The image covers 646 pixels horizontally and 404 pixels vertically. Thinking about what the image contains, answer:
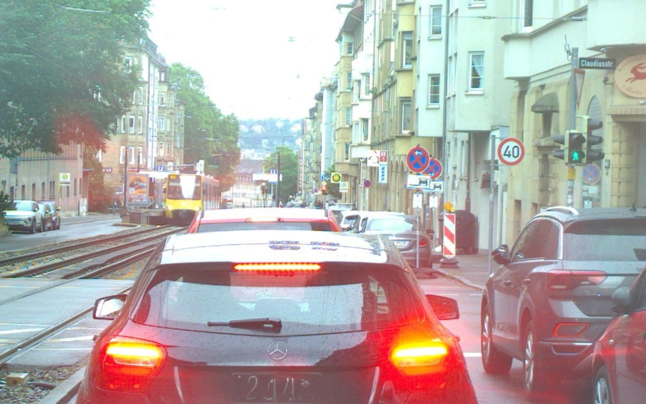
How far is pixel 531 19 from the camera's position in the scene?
4886 cm

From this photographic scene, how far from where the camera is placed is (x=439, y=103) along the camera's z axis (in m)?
73.1

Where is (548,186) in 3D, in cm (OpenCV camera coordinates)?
(575, -39, 4670)

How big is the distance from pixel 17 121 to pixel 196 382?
235 ft

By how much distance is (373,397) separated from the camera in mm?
7588

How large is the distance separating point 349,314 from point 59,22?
5420cm

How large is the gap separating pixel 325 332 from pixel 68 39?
175ft

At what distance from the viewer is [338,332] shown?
763 cm

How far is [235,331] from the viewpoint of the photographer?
7.60 m

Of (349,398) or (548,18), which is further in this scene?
(548,18)

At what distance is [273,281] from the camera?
25.0ft

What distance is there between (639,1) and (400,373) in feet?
91.9

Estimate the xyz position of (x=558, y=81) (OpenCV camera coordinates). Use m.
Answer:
(5.91, -2.99, 46.00)

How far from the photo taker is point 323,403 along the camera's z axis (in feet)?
24.9

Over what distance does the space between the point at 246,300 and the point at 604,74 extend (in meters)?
32.4

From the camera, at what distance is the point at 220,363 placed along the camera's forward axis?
25.0 ft

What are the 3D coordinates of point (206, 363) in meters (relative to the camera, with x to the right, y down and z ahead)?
(-0.48, 0.66, 7.58)

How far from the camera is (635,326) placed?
11301 mm

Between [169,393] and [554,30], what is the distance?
3989 centimetres
